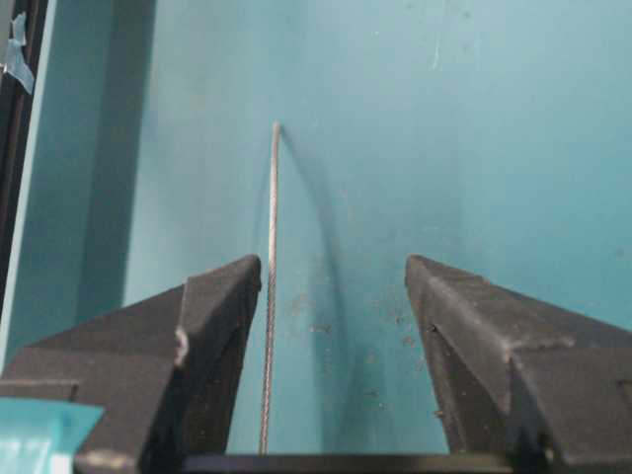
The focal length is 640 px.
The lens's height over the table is 19.6 centimeters.
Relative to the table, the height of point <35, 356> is 12.3 centimeters.
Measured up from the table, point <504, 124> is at 0.0 centimeters.
